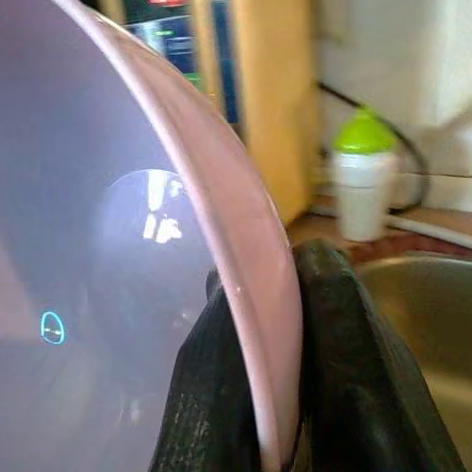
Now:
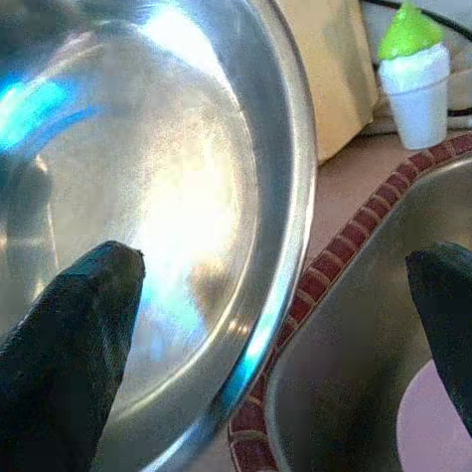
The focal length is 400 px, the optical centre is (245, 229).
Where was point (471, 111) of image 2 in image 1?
[400, 212]
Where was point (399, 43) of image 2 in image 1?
[356, 141]
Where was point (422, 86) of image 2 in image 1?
[371, 185]
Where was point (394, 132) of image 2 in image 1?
[335, 217]
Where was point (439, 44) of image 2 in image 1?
[391, 150]
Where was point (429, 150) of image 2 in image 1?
[366, 244]
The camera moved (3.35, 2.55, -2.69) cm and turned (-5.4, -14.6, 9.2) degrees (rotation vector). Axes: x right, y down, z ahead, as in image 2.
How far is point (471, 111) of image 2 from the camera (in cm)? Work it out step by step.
In image 1: (400, 212)
Lens distortion: small
With the camera's turn undone = (400, 212) rotated by (5.4, 14.6, -9.2) degrees = (527, 131)
Shift in x = 527 - 471 = 56 px
Pixels from centre = 527 - 245 = 282 px
Depth = (focal length * move right - pixels from centre * move ahead) / shift = (400 * 3.35 - 282 * (-2.69)) / 56 = (1340 - (-758.58)) / 56 = 2098.58 / 56 = 37.5 cm
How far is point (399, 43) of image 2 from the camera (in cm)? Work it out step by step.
In image 1: (356, 141)
Lens distortion: small
With the camera's turn undone = (356, 141) rotated by (5.4, 14.6, -9.2) degrees = (460, 60)
Shift in x = 460 - 399 = 61 px
Pixels from centre = 460 - 245 = 215 px
Depth = (focal length * move right - pixels from centre * move ahead) / shift = (400 * 3.35 - 215 * (-2.69)) / 61 = (1340 - (-578.35)) / 61 = 1918.35 / 61 = 31.4 cm
